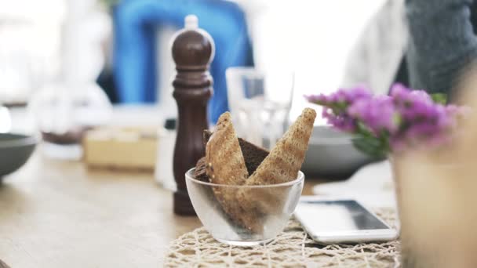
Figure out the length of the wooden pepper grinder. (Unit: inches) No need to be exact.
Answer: About 8 inches, I think.
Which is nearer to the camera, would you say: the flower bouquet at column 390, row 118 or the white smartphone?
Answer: The flower bouquet is nearer.
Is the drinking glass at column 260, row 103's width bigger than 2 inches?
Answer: Yep.
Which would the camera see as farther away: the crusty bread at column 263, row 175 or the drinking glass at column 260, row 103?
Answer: Farther: the drinking glass
